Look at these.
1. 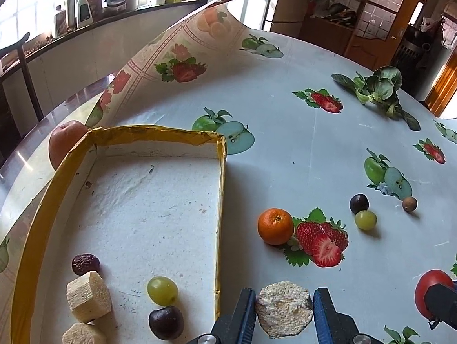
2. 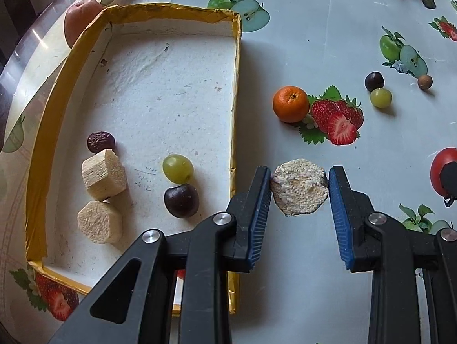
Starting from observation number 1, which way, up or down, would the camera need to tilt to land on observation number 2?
Down.
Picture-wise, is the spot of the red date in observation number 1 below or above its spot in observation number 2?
Below.
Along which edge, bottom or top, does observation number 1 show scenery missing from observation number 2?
Top.
